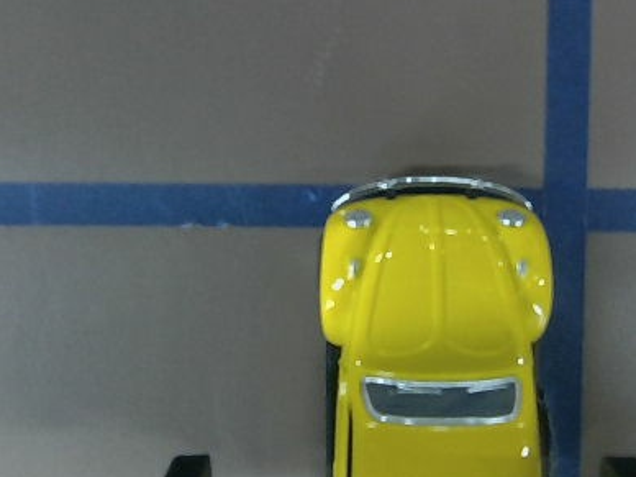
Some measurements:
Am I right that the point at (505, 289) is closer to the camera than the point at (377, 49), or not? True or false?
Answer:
true
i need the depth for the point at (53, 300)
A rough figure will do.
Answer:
181mm
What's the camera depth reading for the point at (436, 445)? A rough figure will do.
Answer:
140mm
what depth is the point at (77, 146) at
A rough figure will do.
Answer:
177mm
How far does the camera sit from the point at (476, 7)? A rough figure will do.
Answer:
170mm
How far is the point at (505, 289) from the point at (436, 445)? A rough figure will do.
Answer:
32mm
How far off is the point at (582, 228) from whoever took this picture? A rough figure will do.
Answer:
173mm
